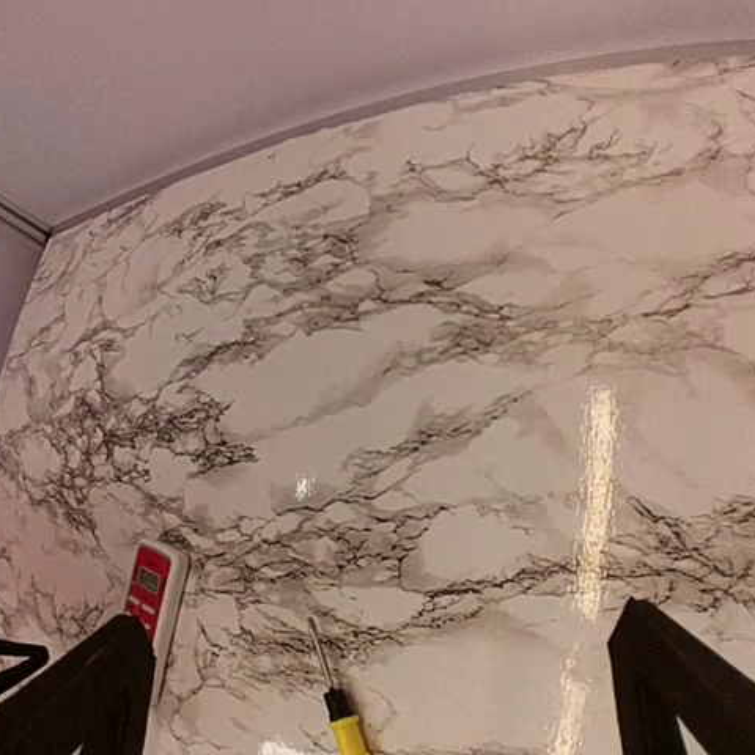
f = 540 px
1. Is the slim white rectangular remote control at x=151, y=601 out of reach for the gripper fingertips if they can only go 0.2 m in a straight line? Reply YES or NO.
YES.
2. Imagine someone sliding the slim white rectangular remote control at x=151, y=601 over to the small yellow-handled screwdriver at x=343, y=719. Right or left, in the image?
Right.
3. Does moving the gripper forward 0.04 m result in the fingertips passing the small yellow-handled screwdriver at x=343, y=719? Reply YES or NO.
NO.
